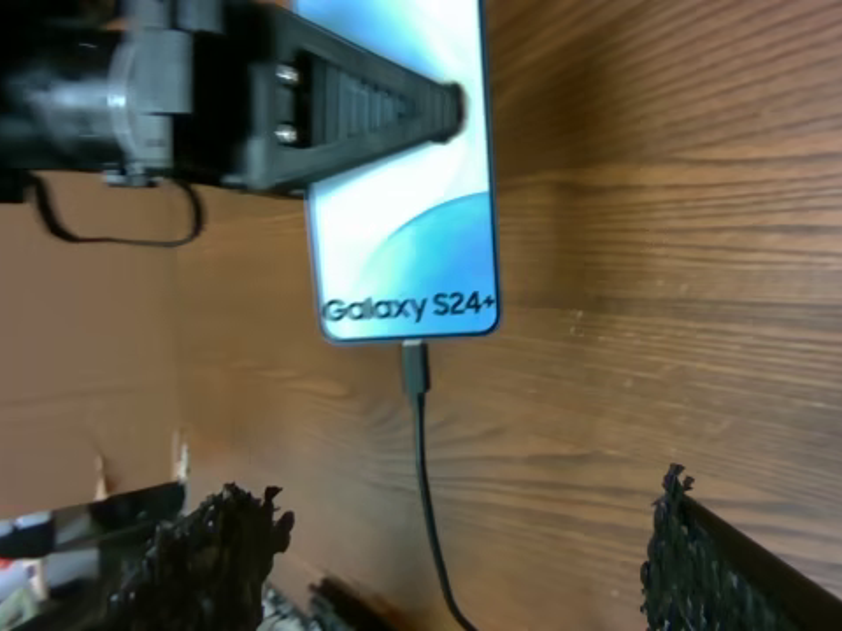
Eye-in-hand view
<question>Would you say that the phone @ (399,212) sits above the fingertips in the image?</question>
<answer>Yes.</answer>
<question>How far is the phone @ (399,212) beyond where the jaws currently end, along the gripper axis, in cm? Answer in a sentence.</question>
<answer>The gripper's remaining advance to be level with the phone @ (399,212) is 14.9 cm.</answer>
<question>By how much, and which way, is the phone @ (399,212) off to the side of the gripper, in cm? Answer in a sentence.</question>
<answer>The side offset from the fingertips to the phone @ (399,212) works out to 2.8 cm left.</answer>
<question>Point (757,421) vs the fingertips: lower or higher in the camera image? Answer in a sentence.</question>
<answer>In the camera image, point (757,421) appears higher than the fingertips.</answer>
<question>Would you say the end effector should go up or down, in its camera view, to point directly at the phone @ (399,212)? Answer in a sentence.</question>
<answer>To face the phone @ (399,212) head-on, the arm should shift in its camera frame up.</answer>
